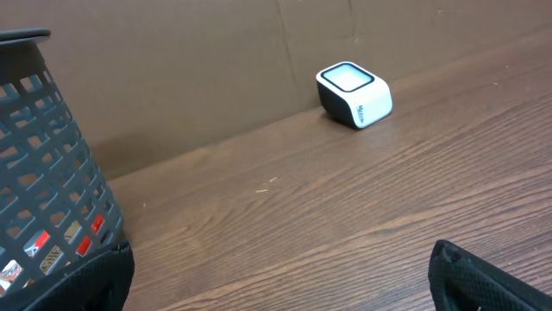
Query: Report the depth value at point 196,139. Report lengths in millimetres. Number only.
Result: 632
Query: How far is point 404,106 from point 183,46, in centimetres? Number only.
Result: 43.6
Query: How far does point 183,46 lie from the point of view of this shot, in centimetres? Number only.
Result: 54.1
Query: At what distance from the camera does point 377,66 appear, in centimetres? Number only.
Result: 62.9
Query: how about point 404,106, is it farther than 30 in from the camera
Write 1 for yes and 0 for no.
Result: 0
